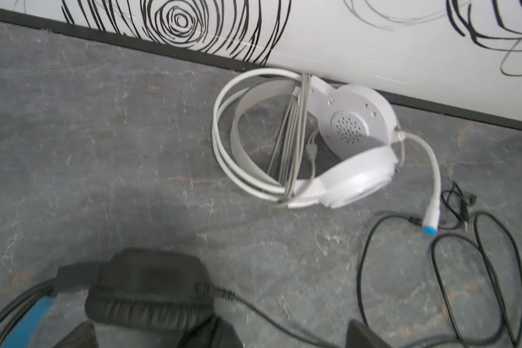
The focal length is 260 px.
For the TCP to aim directly at the white headphones, the required in-plane correction is seventeen centimetres to the right and zero centimetres up.
Along the tool axis, the white headphones sits beyond the tool tip by twenty-six centimetres.
